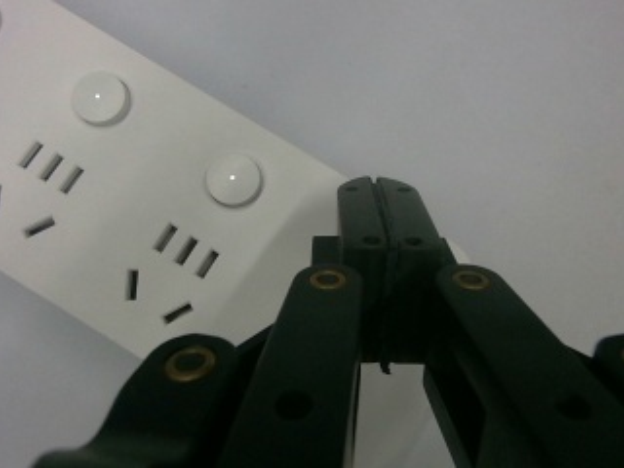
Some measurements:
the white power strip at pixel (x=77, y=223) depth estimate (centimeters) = 11.4
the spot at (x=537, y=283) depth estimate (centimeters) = 14.0
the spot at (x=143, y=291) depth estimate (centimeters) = 11.1
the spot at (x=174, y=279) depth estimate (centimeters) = 11.2
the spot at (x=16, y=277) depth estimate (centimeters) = 11.2
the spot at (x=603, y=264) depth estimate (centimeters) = 14.1
